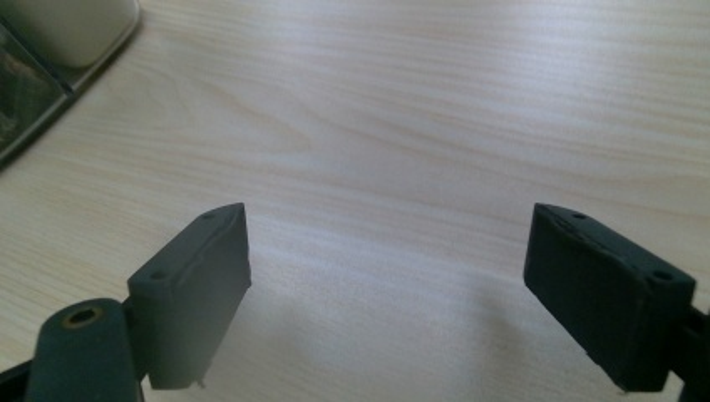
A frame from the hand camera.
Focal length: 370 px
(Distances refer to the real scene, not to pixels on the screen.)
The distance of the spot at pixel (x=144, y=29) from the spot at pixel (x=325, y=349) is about 0.199 m.
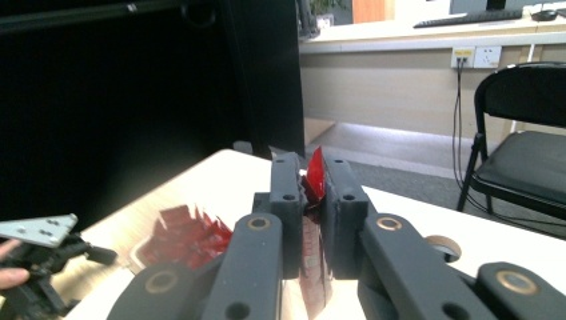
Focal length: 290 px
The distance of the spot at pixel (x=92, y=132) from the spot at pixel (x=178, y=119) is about 0.413 m.
